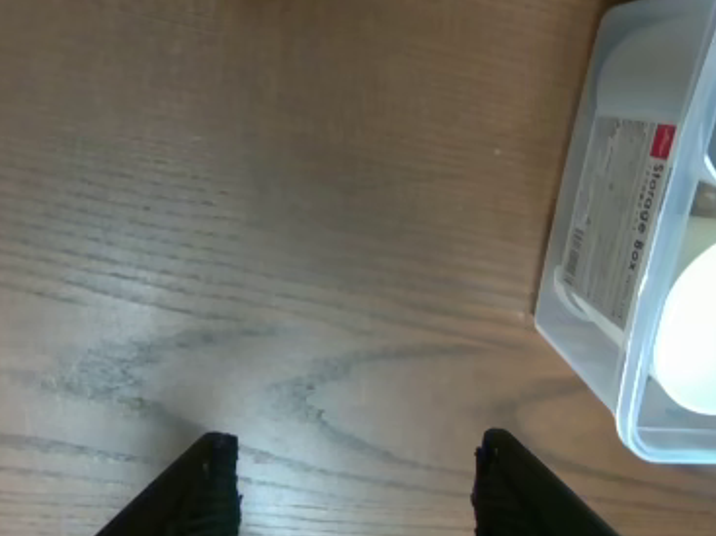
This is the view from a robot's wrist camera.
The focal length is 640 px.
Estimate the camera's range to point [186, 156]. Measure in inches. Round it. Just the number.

11

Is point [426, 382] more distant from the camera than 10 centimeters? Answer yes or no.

Yes

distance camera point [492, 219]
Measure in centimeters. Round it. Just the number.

31

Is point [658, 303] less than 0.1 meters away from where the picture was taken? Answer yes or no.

No

